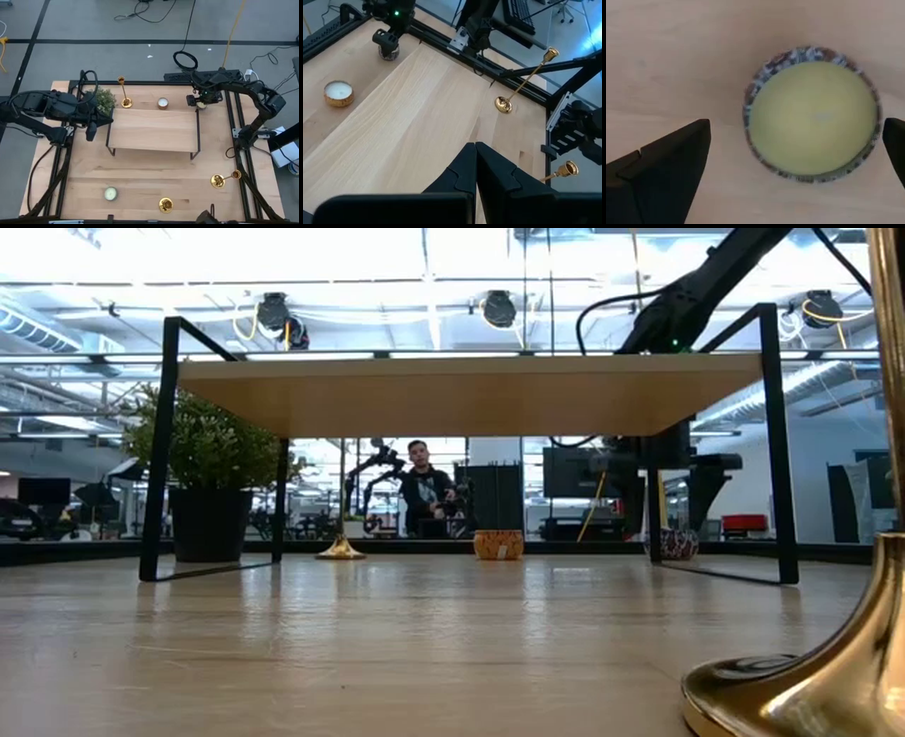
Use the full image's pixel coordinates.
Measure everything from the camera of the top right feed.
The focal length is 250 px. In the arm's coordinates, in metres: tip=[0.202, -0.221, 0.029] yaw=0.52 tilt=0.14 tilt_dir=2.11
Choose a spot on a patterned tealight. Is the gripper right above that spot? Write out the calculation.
Patterned tealight: at (812, 110)
Spot straight below the gripper: (796, 125)
Offset right in the image ≈ 0.008 m
Offset up in the image ≈ 0.007 m
Image right, in the arm's axes = (cos(yaw), sin(yaw)) = (cos(0.52), sin(0.52)) = (0.868, 0.497)
Image up, in the arm's axes = (-sin(yaw), cos(yaw)) = (-0.497, 0.868)
Move = offset right × image right + offset up × image up = 0.008 × (0.868, 0.497) + 0.007 × (-0.497, 0.868) = (0.003, 0.010) m
Target = tip + move = (0.202, -0.221) + (0.003, 0.010) = (0.205, -0.211) m
Length of the move = √(0.003² + 0.010²) = 0.010 m
Lined up (within 0.02 m)? 0.010 < 0.02, so yes
